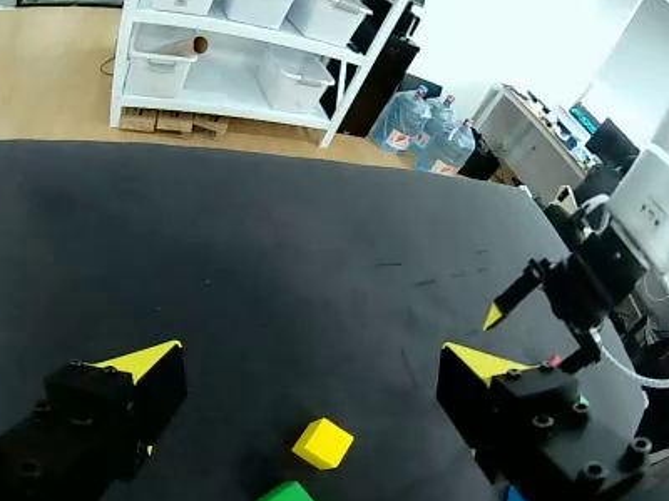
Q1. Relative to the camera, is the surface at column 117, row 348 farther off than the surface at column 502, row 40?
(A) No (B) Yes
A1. A

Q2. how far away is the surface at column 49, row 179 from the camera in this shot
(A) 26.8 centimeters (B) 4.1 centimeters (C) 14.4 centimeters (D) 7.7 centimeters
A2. A

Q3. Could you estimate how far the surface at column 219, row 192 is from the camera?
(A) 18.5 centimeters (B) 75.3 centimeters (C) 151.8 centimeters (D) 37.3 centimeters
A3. D

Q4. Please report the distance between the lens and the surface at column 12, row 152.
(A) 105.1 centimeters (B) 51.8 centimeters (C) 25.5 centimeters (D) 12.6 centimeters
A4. C

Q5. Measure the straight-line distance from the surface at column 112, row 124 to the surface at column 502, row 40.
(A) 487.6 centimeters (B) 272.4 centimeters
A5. B

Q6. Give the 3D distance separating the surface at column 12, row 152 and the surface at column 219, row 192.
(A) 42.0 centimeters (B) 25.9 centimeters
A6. B

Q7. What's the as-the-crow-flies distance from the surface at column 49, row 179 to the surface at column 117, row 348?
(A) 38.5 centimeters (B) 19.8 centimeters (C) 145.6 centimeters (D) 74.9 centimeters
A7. B

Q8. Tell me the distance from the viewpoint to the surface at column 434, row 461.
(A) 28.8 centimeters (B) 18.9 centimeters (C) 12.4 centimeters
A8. A

